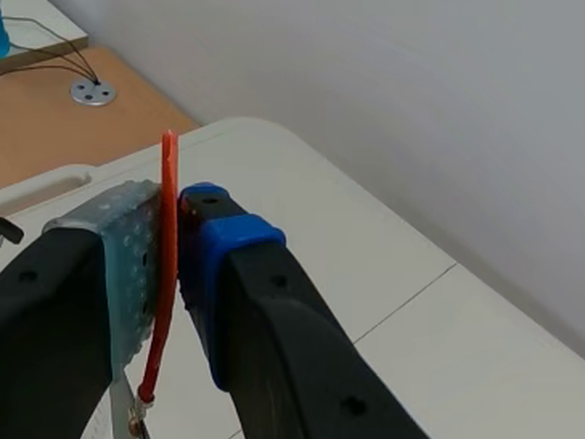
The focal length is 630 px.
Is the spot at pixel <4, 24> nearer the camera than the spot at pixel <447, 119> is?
Nope.
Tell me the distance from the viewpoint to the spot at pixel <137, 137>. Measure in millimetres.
934
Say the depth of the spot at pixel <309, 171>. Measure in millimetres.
636
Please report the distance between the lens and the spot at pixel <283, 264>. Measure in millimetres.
96
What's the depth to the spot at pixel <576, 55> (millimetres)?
579
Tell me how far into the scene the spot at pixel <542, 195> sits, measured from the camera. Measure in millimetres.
659
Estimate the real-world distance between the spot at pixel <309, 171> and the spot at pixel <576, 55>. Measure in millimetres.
263
